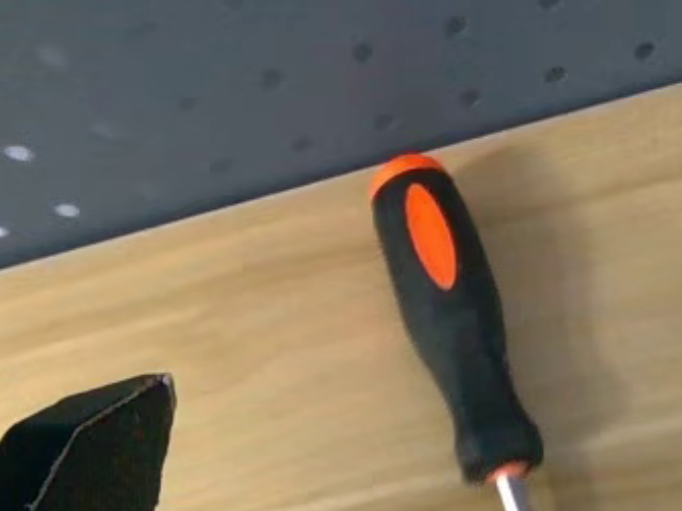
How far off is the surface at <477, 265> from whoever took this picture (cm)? 20.0
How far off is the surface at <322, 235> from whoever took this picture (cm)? 23.0
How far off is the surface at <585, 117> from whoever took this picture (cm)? 23.1
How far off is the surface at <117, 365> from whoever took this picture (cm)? 22.5
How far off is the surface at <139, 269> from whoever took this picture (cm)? 24.2
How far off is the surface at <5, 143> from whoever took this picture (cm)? 24.8
